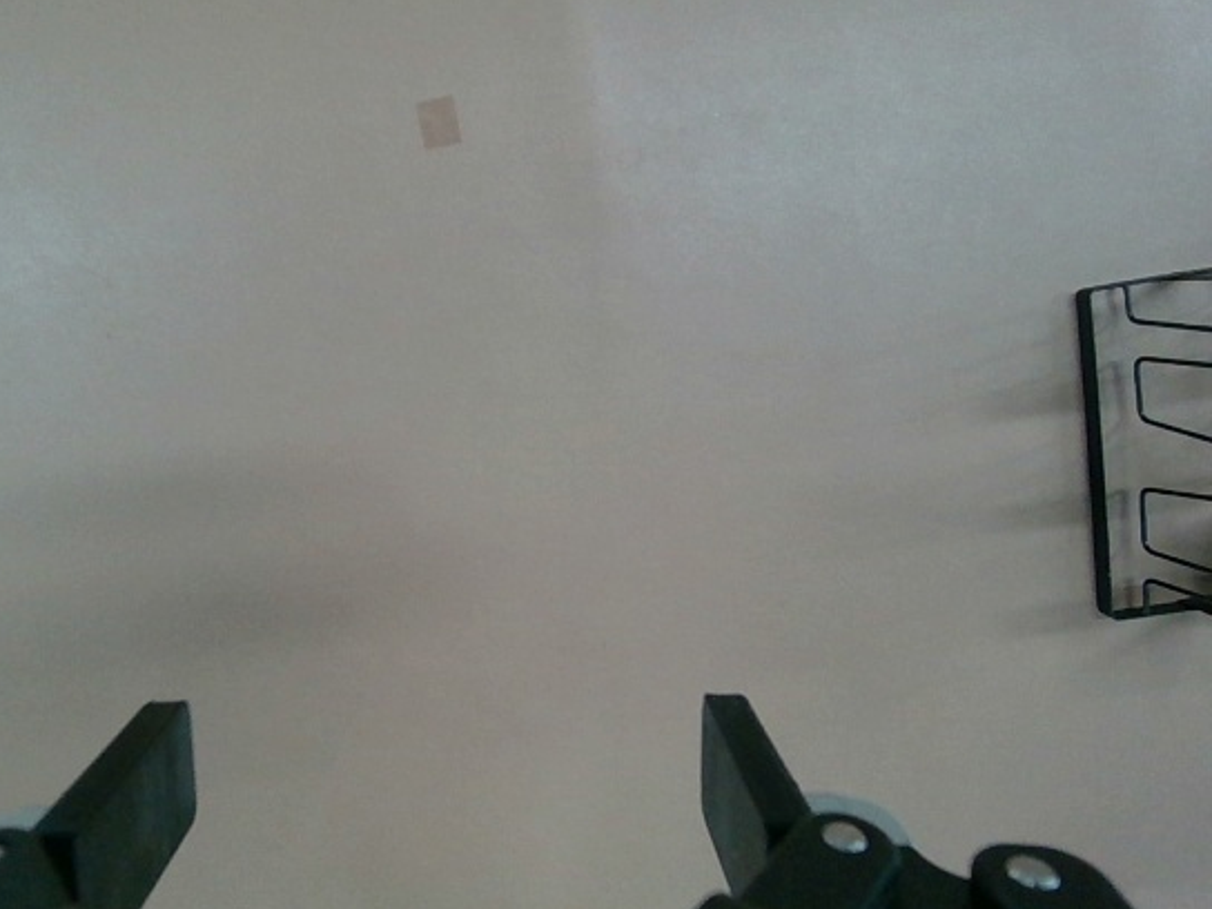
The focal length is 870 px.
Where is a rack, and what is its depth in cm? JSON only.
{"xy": [1144, 448], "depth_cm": 57.6}
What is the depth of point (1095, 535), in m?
0.582
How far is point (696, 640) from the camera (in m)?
0.587
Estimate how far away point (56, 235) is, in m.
0.549
